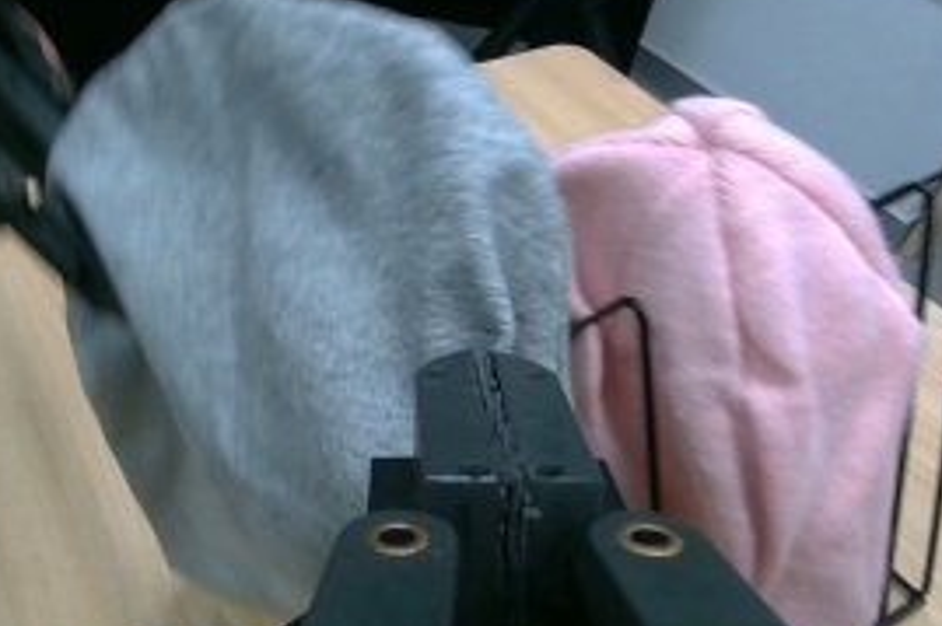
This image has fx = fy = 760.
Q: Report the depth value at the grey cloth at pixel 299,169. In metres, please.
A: roughly 0.144 m
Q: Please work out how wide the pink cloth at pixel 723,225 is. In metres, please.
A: roughly 0.074 m
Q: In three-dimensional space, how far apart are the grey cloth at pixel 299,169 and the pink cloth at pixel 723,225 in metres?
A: roughly 0.120 m
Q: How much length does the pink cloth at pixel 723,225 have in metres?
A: roughly 0.153 m
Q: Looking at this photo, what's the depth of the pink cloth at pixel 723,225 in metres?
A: roughly 0.203 m
